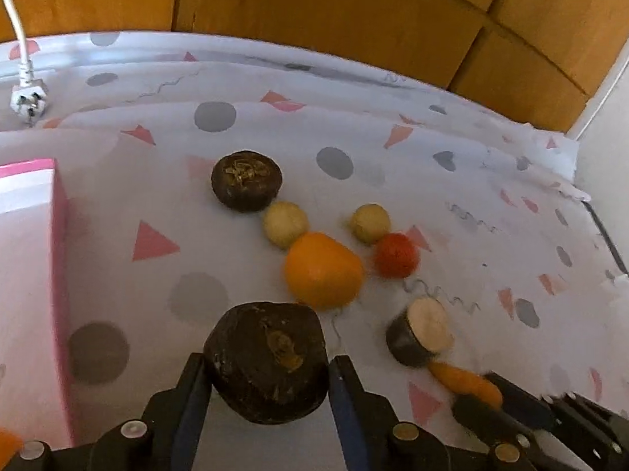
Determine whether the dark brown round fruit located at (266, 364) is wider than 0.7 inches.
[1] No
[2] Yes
[2] Yes
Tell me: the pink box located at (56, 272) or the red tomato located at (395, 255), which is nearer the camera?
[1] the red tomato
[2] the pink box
[2] the pink box
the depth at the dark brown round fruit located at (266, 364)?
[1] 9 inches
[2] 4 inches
[2] 4 inches
